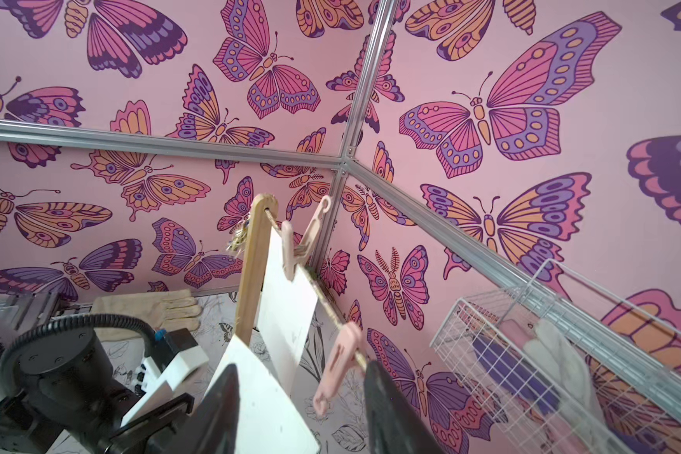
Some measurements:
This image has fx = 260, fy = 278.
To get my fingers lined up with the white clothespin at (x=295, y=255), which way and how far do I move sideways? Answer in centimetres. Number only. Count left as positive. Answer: 0.8
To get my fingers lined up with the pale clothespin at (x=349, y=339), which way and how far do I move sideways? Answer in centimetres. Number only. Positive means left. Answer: -2.8
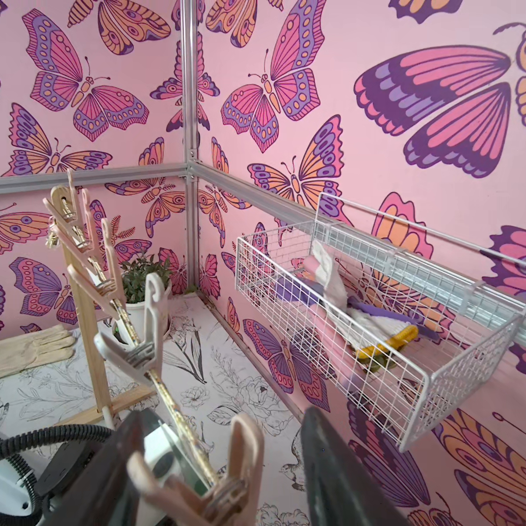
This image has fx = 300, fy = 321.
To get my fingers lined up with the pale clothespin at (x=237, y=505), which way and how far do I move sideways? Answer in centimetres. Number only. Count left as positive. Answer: -0.4
